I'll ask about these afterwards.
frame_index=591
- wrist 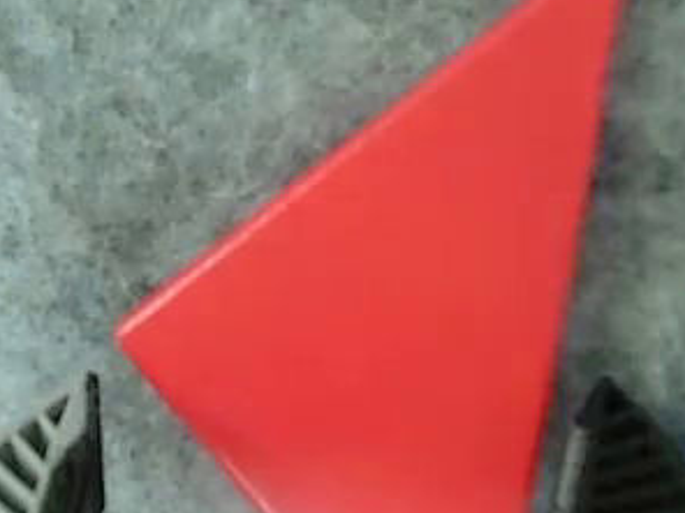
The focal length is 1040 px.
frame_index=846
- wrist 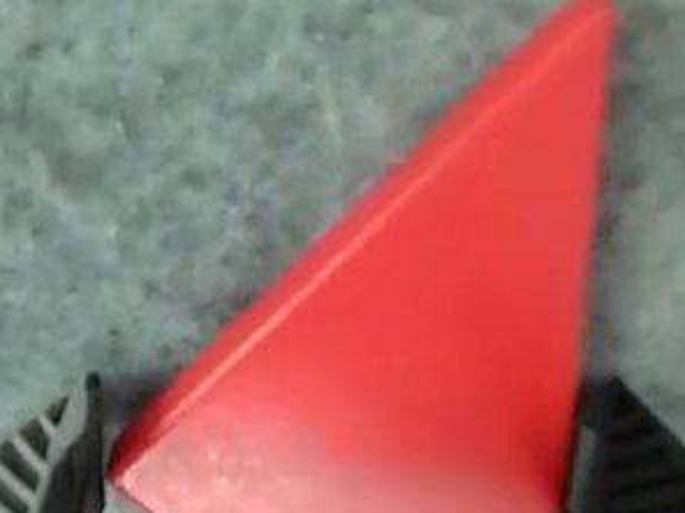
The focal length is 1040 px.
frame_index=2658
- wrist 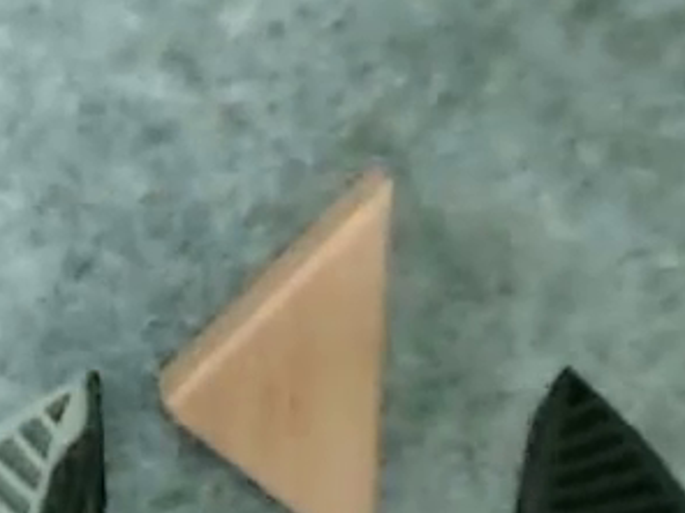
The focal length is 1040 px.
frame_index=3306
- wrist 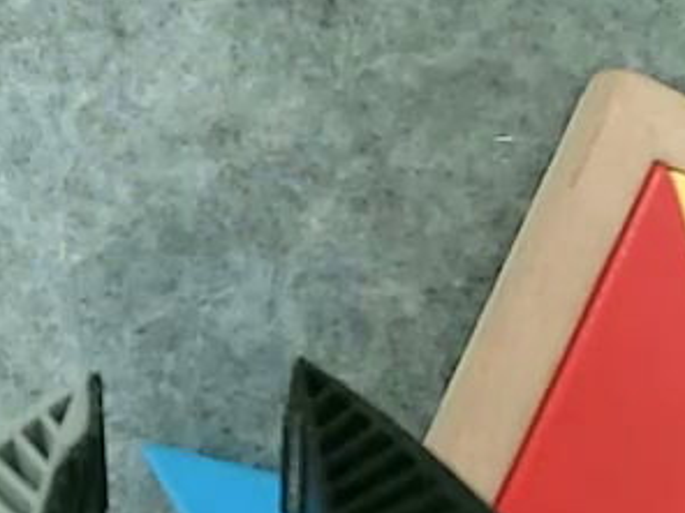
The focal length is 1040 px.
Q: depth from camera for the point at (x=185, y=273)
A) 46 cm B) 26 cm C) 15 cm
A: C)
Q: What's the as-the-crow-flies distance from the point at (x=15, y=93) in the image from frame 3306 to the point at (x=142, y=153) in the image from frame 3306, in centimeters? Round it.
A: 2 cm
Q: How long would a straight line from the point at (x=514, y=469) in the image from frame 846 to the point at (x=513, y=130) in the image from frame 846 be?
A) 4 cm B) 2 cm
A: A)
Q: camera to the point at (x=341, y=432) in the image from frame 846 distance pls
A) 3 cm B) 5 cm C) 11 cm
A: C)
